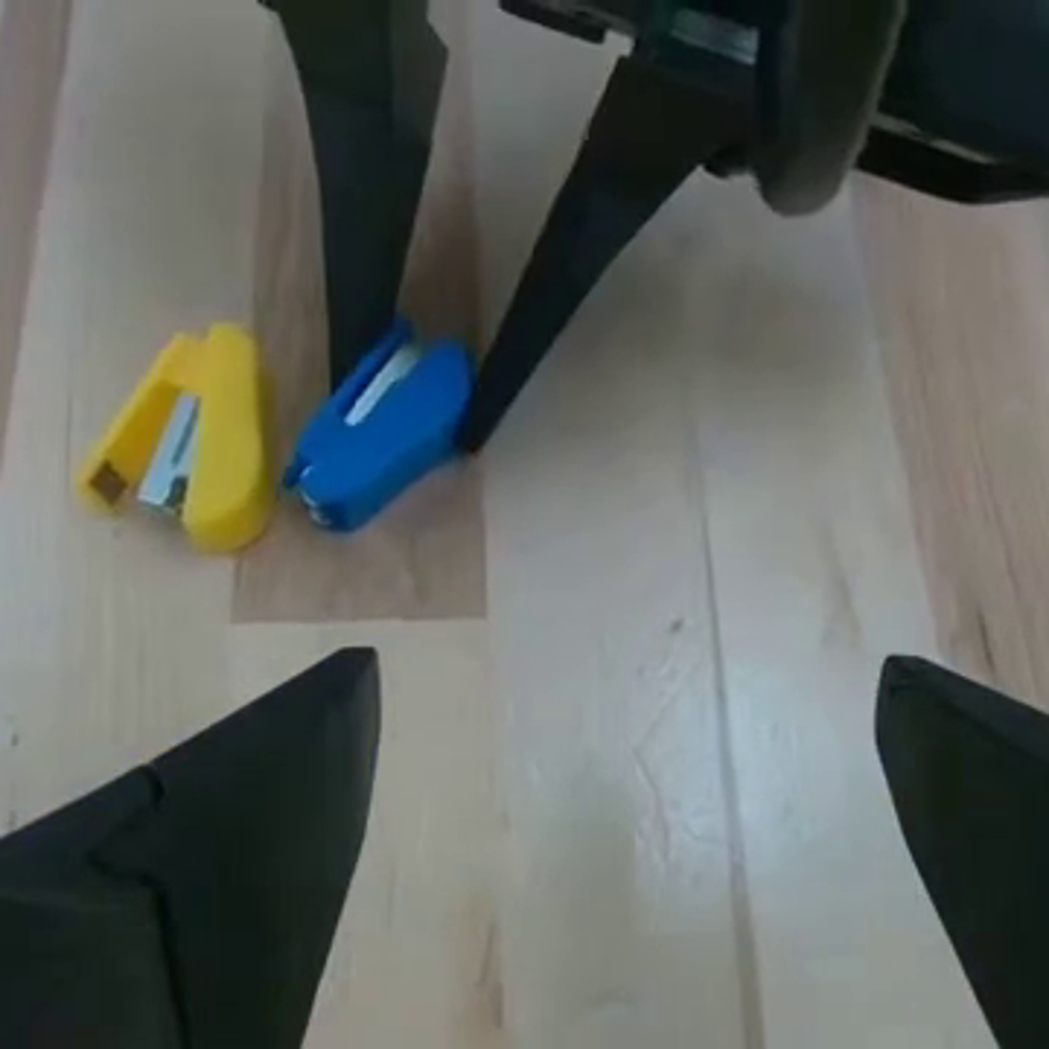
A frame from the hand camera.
Passing an item from the spot of the blue stapler at pixel (377, 435) to the spot of the yellow stapler at pixel (182, 456), which image direction does it move: right or left?
left

To spot the yellow stapler at pixel (182, 456) near the end of an edge-to-edge sweep of the photo, should the sweep begin at the left or right edge?
right

